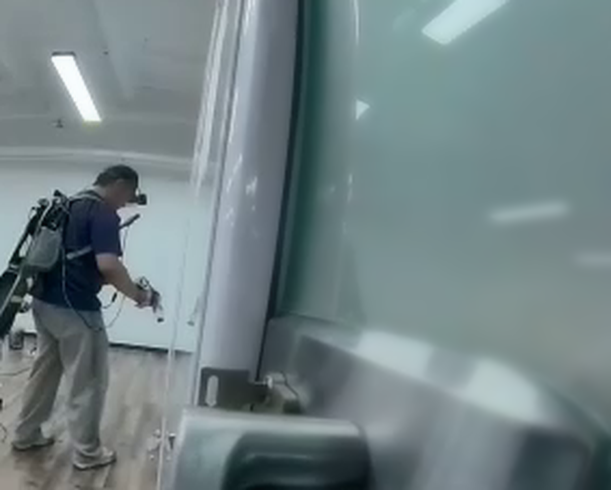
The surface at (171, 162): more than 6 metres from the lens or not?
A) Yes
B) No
B
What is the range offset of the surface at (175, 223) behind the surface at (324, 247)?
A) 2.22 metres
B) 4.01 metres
B
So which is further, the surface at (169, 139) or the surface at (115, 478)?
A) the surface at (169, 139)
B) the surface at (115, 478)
A
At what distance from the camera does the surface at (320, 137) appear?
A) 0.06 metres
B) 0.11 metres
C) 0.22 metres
C
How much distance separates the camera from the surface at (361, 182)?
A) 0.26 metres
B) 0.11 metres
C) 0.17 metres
C
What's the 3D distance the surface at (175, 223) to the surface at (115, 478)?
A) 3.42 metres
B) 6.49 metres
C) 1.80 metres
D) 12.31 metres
A
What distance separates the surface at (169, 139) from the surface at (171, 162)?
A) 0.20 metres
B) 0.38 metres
B
